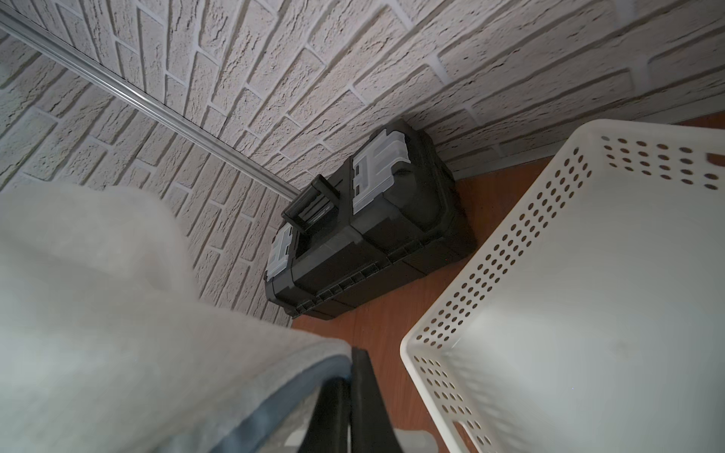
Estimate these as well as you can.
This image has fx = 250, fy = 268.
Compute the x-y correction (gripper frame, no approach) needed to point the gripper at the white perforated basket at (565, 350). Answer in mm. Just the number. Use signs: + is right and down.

[230, 149]

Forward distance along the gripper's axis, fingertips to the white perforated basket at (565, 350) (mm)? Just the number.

127

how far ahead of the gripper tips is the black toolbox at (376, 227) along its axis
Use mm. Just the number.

255

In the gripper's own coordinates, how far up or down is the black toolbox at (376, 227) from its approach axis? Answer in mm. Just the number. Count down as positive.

78

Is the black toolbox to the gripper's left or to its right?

right

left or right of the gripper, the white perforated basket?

right

